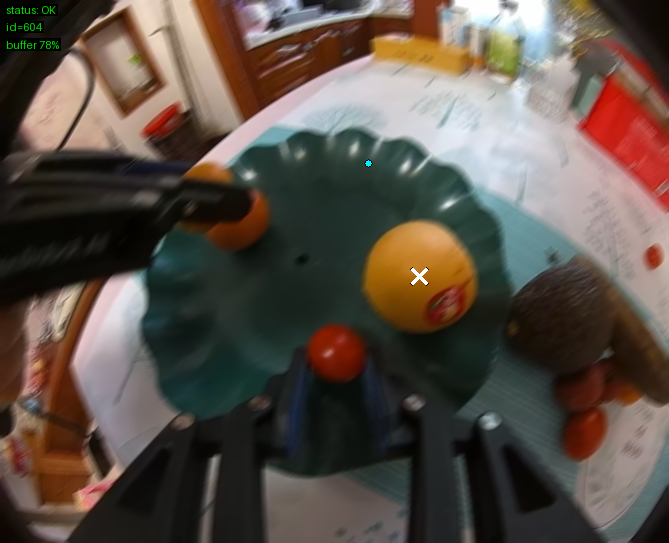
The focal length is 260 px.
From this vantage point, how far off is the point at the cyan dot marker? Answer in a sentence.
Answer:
That's 18.1 cm.
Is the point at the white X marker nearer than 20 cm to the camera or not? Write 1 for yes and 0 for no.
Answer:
1
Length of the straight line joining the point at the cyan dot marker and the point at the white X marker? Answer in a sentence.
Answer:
I get 12.2 cm.
